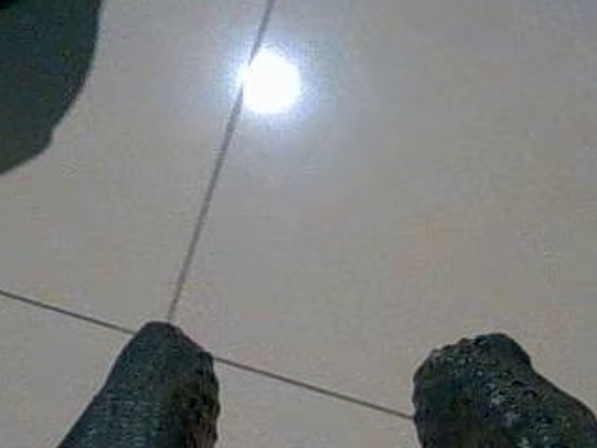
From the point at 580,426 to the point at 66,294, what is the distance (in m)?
0.654

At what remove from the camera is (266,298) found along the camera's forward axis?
2.193 ft

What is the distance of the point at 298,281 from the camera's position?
2.195ft

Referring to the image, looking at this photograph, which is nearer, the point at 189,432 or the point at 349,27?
the point at 189,432

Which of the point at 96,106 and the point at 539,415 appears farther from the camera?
the point at 96,106

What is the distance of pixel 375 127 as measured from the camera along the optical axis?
70.1cm

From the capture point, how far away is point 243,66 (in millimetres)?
731

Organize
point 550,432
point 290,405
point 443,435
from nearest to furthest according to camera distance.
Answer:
point 550,432, point 443,435, point 290,405

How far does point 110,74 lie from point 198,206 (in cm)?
15.6

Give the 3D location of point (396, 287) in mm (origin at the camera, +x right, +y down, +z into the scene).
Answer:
(85, 56, 659)

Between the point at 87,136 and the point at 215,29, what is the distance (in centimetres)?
15.7

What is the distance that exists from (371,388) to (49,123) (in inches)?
15.40

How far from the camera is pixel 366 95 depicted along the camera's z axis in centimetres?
70.9

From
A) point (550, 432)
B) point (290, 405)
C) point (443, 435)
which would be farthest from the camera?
point (290, 405)

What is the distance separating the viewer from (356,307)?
2.154 ft

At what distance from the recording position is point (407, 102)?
2.312 feet

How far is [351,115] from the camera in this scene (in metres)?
0.705

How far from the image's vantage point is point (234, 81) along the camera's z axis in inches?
28.61

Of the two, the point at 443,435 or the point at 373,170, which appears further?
the point at 373,170

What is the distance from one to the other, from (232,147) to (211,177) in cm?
3.4

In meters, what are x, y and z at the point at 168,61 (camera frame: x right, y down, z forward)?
(-0.123, -0.152, 0.726)

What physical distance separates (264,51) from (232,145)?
3.85 inches

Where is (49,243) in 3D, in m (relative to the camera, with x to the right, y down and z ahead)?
(-0.231, 0.019, 0.695)
